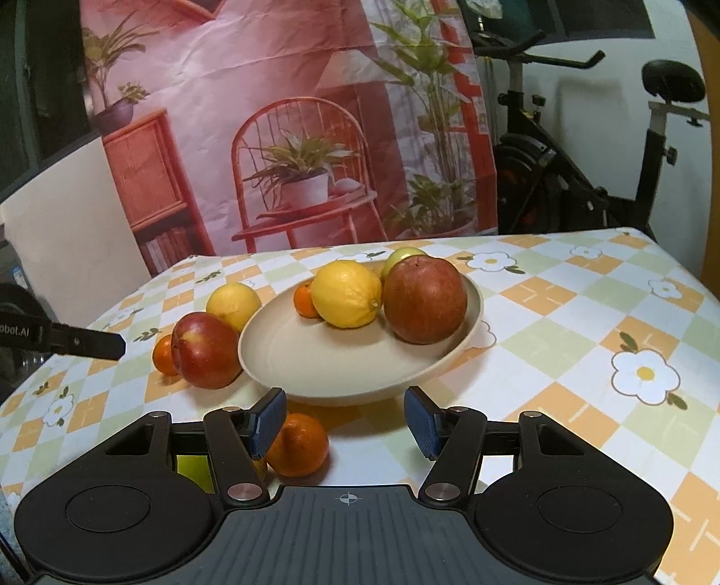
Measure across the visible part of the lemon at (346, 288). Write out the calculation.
Physical size ≈ 5.5 cm
Opposite edges: (346, 260), (346, 328)
Size in pixels = 328 − 260 = 68 px
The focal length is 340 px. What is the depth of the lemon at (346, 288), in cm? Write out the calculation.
Distance from the camera = focal length × physical size / size in pixels = 340 × 5.5 / 68 = 27.5 cm
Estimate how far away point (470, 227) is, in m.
1.172
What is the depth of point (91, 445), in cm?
22.0
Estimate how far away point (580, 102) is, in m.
0.875
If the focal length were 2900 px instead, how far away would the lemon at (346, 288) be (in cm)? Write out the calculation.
Distance from the camera = focal length × physical size / size in pixels = 2900 × 5.5 / 68 = 234.6 cm
